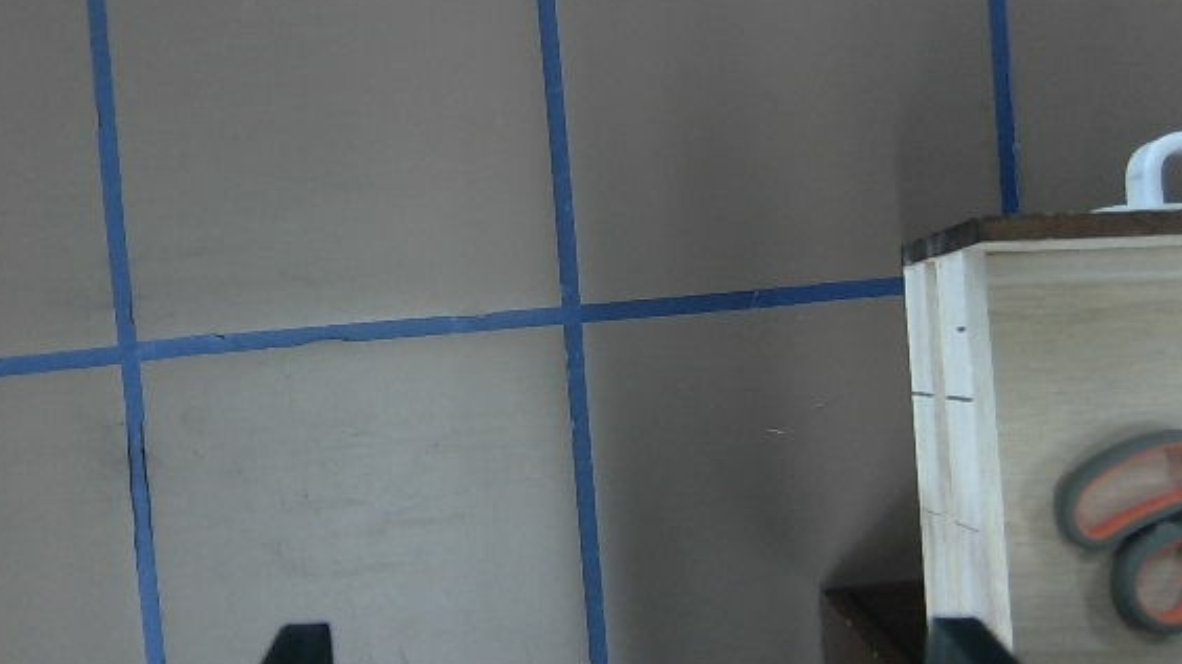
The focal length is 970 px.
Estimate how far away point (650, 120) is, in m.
0.525
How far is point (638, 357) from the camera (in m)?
0.527
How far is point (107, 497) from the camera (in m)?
0.527
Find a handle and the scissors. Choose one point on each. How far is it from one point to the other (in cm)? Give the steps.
Handle: pixel (1145, 195), depth ≈ 38.0 cm
Scissors: pixel (1141, 499), depth ≈ 40.3 cm
Gap across the image ≈ 12.5 cm
Depth gap = 40.3 − 38.0 = 2.3 cm
Total distance = √(gap across the image² + depth gap²) = √(12.5² + 2.3²) = 12.7 cm
